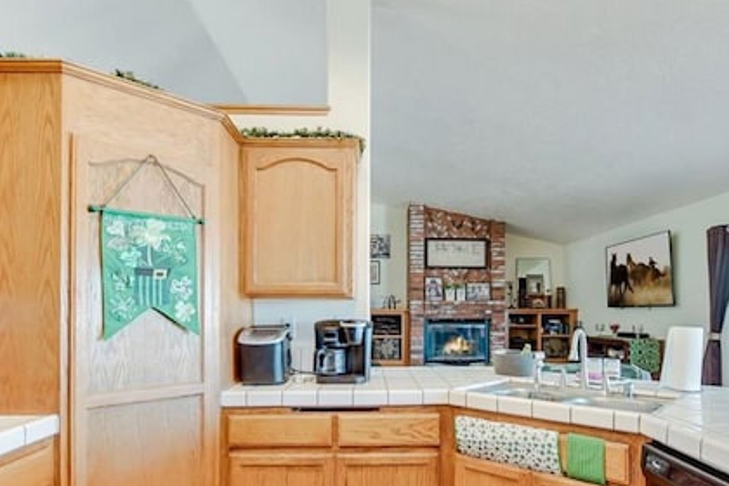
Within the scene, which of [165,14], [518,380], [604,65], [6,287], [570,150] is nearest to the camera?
[6,287]

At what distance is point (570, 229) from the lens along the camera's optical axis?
6.95m

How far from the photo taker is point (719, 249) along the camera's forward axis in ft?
13.8

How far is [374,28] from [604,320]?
550cm

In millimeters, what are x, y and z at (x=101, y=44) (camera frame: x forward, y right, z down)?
(3547, -1753, -1317)

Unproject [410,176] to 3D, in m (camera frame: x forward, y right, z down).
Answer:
(6.18, 0.60, -0.82)

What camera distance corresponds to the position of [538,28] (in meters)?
2.61

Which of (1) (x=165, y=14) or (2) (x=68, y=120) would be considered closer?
(2) (x=68, y=120)

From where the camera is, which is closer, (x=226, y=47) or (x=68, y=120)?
(x=68, y=120)

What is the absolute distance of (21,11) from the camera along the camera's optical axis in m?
2.96

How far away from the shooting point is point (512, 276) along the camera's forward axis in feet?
26.6

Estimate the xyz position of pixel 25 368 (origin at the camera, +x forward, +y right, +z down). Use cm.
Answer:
(170, -115, 44)

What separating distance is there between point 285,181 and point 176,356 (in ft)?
3.29

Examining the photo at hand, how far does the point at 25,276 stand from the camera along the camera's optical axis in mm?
1735

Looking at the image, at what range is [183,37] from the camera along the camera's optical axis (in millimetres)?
3793

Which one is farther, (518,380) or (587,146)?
(587,146)

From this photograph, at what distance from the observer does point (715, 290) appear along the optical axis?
14.0 ft

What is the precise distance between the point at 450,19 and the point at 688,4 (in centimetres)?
113

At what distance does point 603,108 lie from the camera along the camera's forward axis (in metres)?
3.29

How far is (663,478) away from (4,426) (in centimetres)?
205

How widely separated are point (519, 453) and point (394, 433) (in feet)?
1.76

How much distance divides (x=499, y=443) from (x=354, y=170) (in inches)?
57.6

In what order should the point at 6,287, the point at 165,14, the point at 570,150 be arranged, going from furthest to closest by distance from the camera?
the point at 570,150 → the point at 165,14 → the point at 6,287
